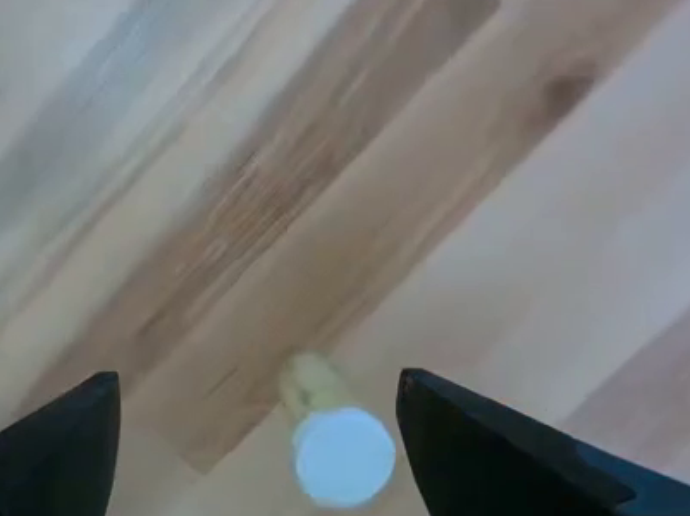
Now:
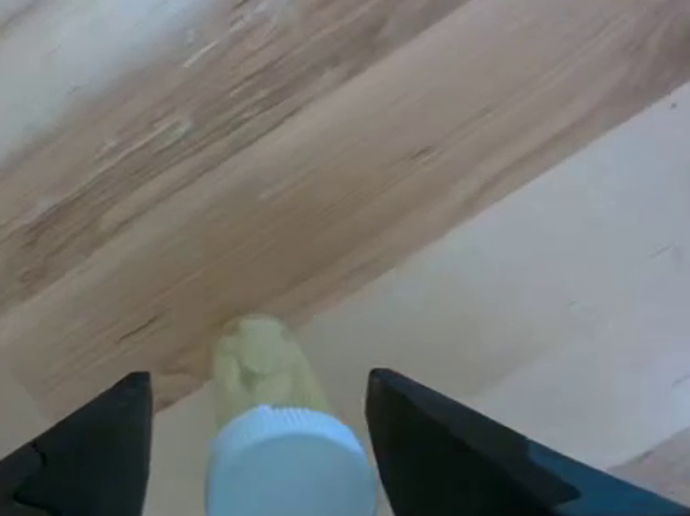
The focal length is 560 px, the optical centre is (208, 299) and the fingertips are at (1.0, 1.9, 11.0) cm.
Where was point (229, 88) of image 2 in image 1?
[249, 215]
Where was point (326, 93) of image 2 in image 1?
[311, 202]
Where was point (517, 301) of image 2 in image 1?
[475, 302]
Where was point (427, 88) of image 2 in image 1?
[374, 184]
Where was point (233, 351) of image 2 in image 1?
[291, 379]
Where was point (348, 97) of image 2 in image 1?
[325, 201]
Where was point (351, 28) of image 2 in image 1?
[316, 161]
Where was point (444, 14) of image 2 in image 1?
[372, 139]
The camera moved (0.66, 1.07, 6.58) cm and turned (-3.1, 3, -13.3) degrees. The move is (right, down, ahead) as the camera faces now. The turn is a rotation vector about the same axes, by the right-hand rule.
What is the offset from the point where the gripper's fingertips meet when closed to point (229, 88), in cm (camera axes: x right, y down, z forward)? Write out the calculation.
Same point in image 1: (249, 215)
Lens distortion: small
With the camera's turn undone = (249, 215) rotated by (3.1, -3, 13.3) degrees = (242, 193)
Shift in y = 193 - 88 = 105 px
Pixels from centre = 193 - 299 = -106 px
Depth = (focal length · move down - pixels from centre · move ahead) / shift = (560 · 1.07 - (-106) · 6.58) / 105 = (599.2 - (-697.48)) / 105 = 1296.68 / 105 = 12.3 cm
Right of the camera = (x - centre x) · depth / focal length = (229 - 208) · 12.3 / 560 = 0.5 cm
Down from the camera = (y - centre y) · depth / focal length = (88 - 299) · 12.3 / 560 = -4.6 cm
Offset = (right, down, depth) - fingertips = (0.5, -4.6, 12.3) - (1.0, 1.9, 11.0) = (-0.5, -6.5, 1.3) cm
Between the fingers? no
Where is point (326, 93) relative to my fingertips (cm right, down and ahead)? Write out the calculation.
Same point in image 1: (311, 202)
Lens distortion: small
With the camera's turn undone = (311, 202) rotated by (3.1, -3, 13.3) degrees = (305, 195)
Shift in y = 195 - 93 = 102 px
Pixels from centre = 195 - 299 = -104 px
Depth = (focal length · move down - pixels from centre · move ahead) / shift = (560 · 1.07 - (-104) · 6.58) / 102 = (599.2 - (-684.32)) / 102 = 1283.52 / 102 = 12.6 cm
Right of the camera = (x - centre x) · depth / focal length = (326 - 208) · 12.6 / 560 = 2.7 cm
Down from the camera = (y - centre y) · depth / focal length = (93 - 299) · 12.6 / 560 = -4.6 cm
Offset = (right, down, depth) - fingertips = (2.7, -4.6, 12.6) - (1.0, 1.9, 11.0) = (1.7, -6.5, 1.6) cm
Between the fingers? no
